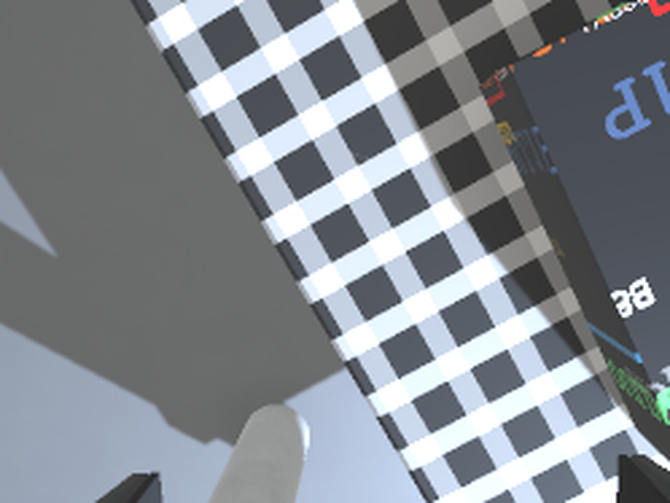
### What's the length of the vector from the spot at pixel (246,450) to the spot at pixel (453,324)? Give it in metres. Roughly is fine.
about 0.60 metres

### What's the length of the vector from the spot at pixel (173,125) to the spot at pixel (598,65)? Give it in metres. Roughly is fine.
about 0.78 metres

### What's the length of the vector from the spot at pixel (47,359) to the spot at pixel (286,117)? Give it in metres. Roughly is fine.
about 0.83 metres

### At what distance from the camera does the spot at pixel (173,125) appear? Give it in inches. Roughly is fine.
about 36 inches

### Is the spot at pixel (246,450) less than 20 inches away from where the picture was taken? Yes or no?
no

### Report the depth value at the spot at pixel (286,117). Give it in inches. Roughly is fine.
about 10 inches

